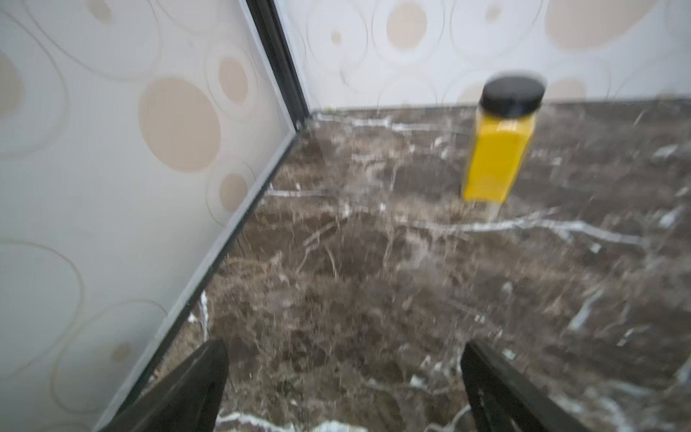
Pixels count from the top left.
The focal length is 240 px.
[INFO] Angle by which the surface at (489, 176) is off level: 87°
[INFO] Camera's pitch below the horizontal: 49°
